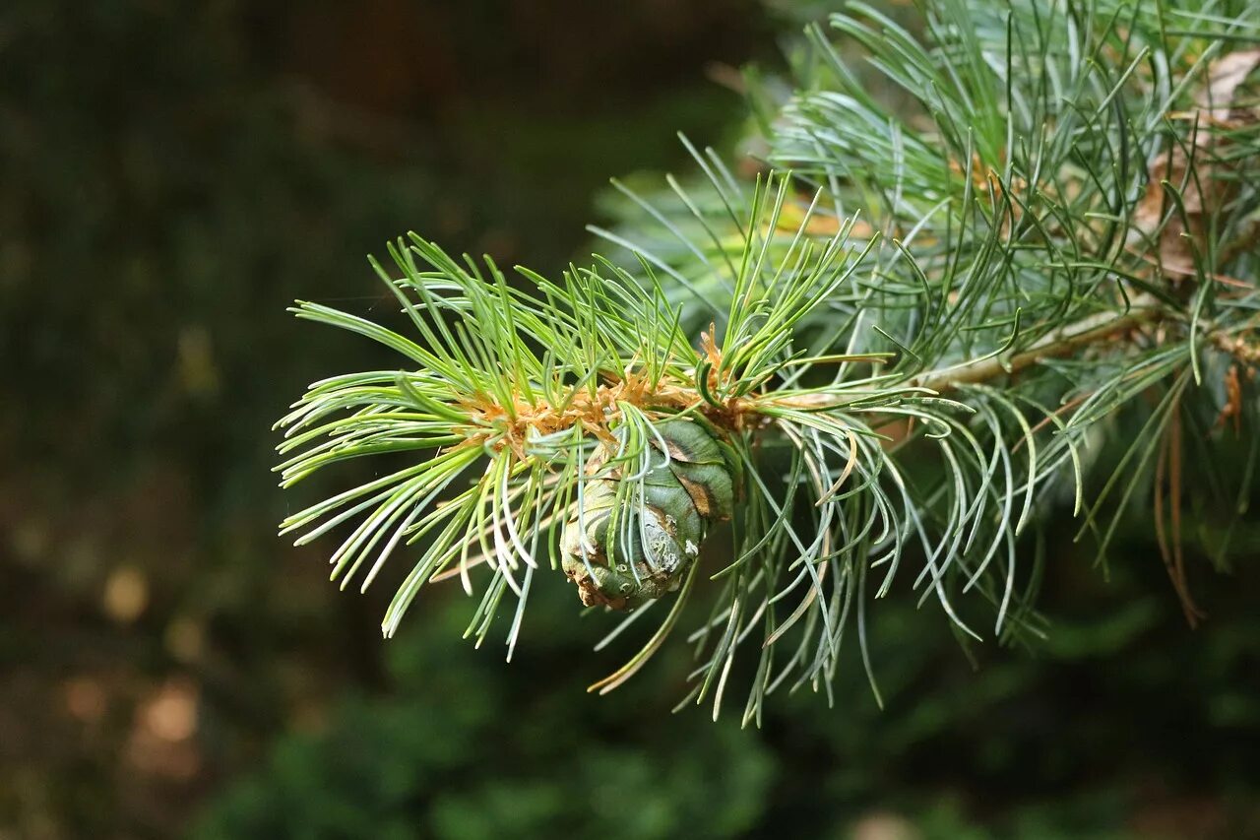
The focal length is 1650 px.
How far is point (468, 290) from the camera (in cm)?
40.3
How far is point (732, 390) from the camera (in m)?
0.435
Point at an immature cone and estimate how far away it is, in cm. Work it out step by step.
Location: (652, 522)
Edges: (581, 598), (715, 439)
Size in the image = √((715 - 581)² + (598 - 439)²) = 208 px
Real size ≈ 5.2 cm
Distance = focal length × real size / size in the image = 1650 × 5.2 / 208 = 41.2 cm
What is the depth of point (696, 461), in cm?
42.4
